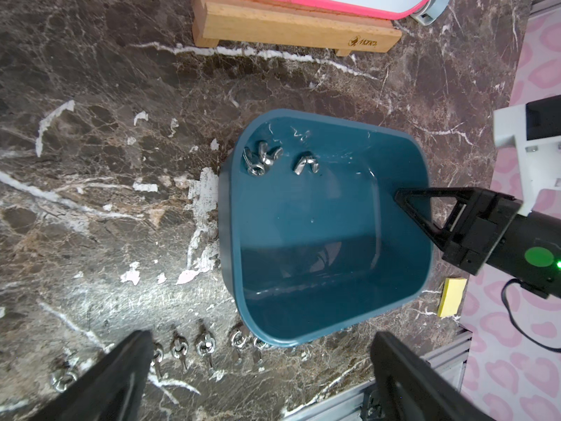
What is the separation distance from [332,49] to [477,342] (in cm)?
75.5

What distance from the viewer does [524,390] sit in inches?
22.83

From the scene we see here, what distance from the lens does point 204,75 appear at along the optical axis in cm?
19.6

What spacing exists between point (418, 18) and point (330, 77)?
16.6cm

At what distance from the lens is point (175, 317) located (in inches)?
8.42

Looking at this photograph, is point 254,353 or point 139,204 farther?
point 254,353

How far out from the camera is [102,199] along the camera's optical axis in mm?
169

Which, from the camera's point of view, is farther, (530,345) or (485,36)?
(530,345)

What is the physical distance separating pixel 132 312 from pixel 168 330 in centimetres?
3.8

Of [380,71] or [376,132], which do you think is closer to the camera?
[376,132]

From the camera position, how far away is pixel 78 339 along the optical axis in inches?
6.80

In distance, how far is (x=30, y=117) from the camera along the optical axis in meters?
0.140

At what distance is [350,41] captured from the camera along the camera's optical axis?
21.1 cm

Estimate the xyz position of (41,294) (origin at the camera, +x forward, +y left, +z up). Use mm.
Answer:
(156, 174, -57)

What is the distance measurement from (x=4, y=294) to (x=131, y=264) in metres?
0.078

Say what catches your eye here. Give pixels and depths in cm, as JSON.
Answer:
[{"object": "yellow sponge", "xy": [451, 296], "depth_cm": 52.6}, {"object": "wooden easel", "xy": [296, 29], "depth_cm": 17.5}]

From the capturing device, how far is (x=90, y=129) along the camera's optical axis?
0.520 feet

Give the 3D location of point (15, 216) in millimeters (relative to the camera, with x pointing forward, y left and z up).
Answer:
(143, 178, -4)
